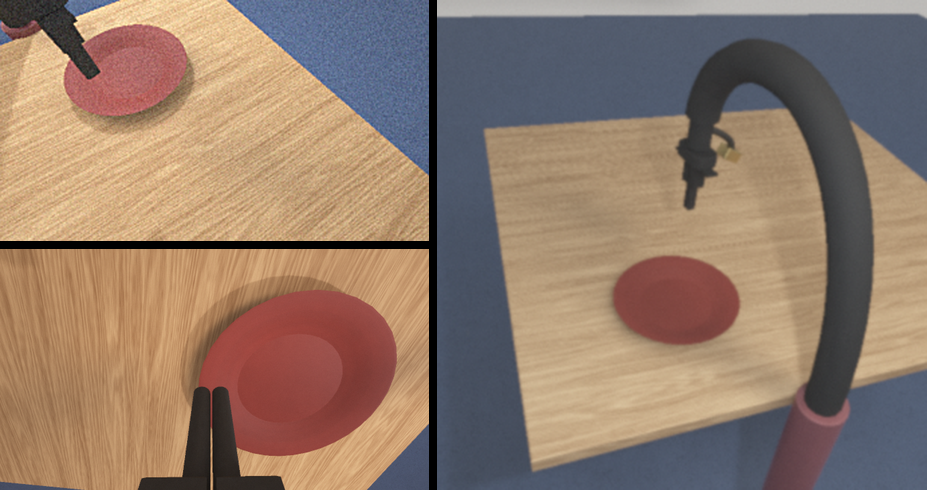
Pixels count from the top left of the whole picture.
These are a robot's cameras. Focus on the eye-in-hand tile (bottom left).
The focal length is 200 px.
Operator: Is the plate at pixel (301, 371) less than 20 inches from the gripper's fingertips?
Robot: yes
